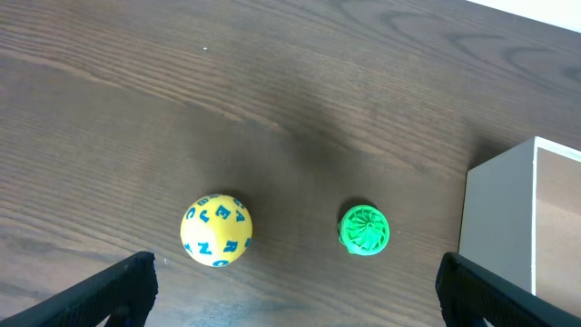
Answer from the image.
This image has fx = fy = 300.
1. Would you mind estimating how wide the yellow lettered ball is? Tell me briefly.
Somewhere near 6.2cm.
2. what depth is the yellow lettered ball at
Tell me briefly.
It's 25.3cm away.
